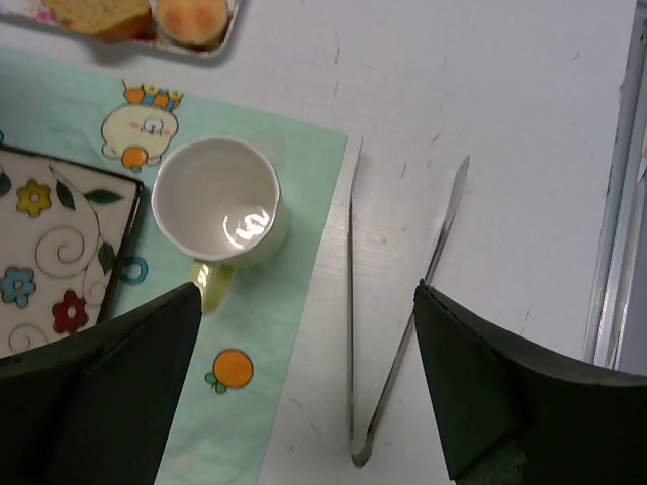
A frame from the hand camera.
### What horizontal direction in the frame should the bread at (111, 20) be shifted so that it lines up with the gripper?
right

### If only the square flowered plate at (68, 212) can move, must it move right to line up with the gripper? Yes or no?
yes

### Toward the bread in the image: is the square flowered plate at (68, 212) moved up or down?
up

